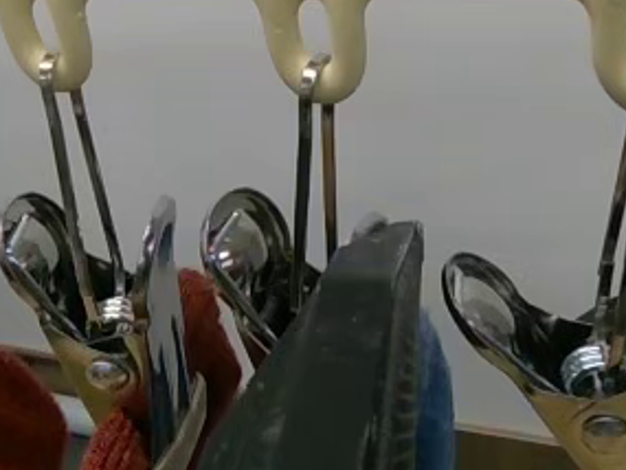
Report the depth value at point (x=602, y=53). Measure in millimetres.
It's roughly 129 mm from the lens.
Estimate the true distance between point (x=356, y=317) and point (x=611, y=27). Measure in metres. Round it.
I'd say 0.07 m.
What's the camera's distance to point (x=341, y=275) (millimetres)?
Maybe 85 mm.
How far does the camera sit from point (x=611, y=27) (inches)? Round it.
Somewhere near 5 in.
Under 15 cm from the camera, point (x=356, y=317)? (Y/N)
Y
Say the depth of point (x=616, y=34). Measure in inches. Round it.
It's roughly 5 in from the lens.
